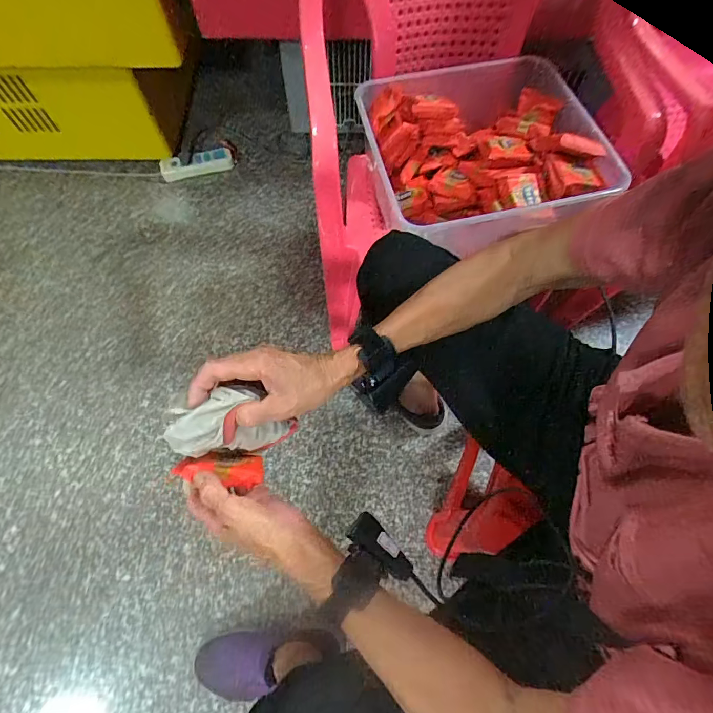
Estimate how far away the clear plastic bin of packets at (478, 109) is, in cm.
63.6
